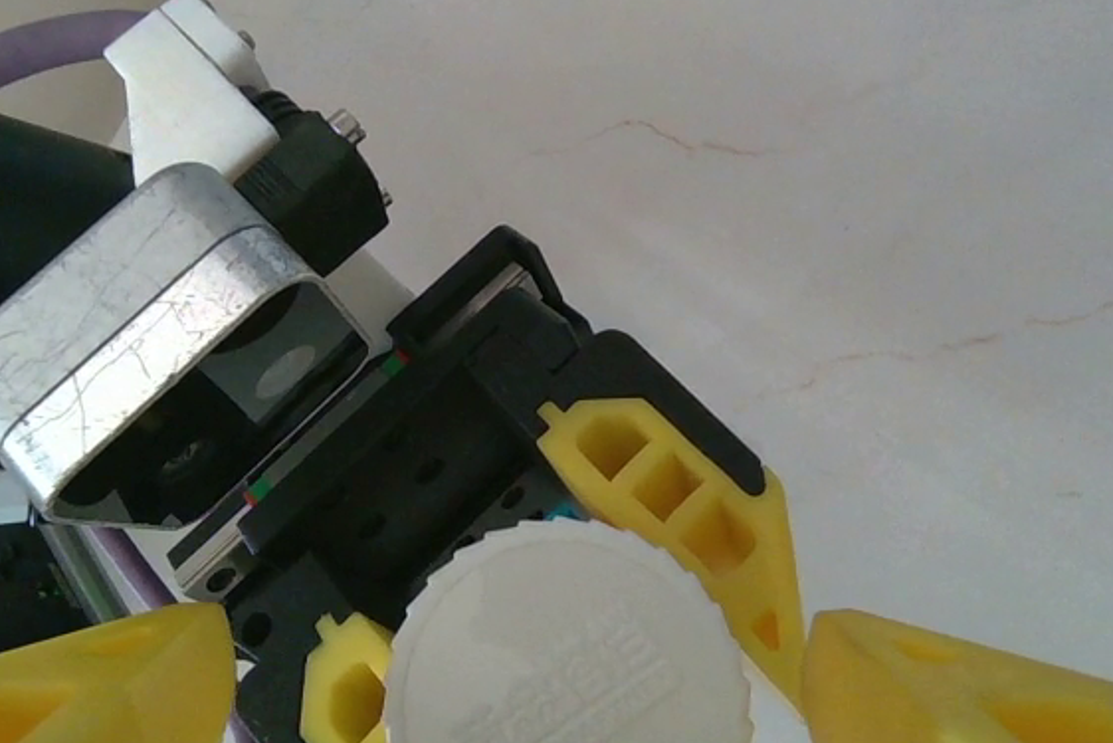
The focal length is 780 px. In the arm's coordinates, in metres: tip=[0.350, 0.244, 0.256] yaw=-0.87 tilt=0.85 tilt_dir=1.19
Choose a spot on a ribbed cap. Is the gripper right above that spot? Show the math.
Ribbed cap: pixel (571, 704)
Going straight down, the gripper lands at: (518, 642)
Offset right in the picture ≈ 0.008 m
Offset up in the picture ≈ -0.006 m
Picture right, in the arm's axes = (cos(yaw), sin(yaw)) = (cos(-0.87), sin(-0.87)) = (0.645, -0.764)
Picture up, in the arm's axes = (-sin(yaw), cos(yaw)) = (0.764, 0.645)
Move = offset right × picture right + offset up × picture up = 0.008 × (0.645, -0.764) + (-0.006) × (0.764, 0.645) = (0.001, -0.010) m
New position = tip + move = (0.350, 0.244) + (0.001, -0.010) = (0.351, 0.234) m
Length of the move = √(0.001² + (-0.010)²) = 0.010 m
Lined up (within 0.02 m)? 0.010 < 0.02, so yes
